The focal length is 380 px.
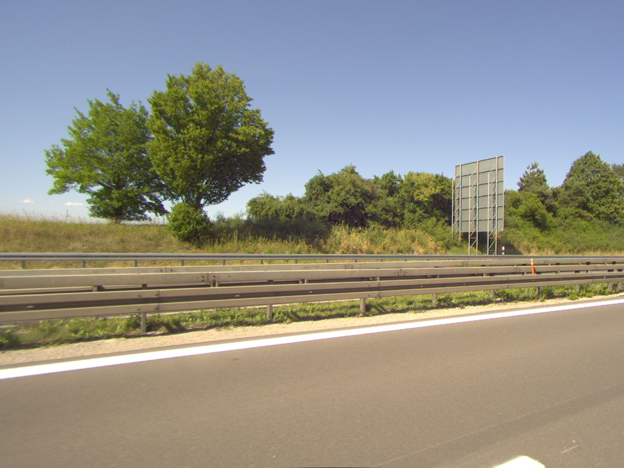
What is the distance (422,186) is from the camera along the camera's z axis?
34.5 meters

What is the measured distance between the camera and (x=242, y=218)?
31376mm

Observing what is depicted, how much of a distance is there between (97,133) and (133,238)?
7.86m

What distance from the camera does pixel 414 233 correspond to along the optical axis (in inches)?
1203

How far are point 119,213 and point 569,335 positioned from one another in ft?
94.5

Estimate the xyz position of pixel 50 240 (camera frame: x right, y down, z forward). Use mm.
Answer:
(-12723, 320, 19629)

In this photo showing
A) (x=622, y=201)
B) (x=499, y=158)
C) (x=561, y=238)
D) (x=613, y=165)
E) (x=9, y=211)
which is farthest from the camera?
(x=613, y=165)

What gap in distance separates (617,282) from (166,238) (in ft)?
69.3

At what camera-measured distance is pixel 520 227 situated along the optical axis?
40.6 m

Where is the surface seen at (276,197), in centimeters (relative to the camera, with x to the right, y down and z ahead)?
(-297, -300, 3341)

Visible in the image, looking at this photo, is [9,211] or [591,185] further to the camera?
[591,185]

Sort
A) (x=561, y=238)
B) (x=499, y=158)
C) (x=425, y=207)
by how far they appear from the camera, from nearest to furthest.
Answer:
1. (x=499, y=158)
2. (x=425, y=207)
3. (x=561, y=238)

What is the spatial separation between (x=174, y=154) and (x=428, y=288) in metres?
19.8

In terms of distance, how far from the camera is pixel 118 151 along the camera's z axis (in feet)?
80.8

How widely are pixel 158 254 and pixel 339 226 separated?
1304 cm

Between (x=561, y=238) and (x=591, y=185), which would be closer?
(x=561, y=238)

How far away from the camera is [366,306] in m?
7.86

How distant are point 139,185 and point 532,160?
45.3 metres

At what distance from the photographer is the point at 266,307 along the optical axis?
24.9 ft

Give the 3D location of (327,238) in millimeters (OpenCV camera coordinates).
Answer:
(1126, 269, 26241)

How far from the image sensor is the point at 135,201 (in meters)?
29.0

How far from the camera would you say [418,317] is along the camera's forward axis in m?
7.14
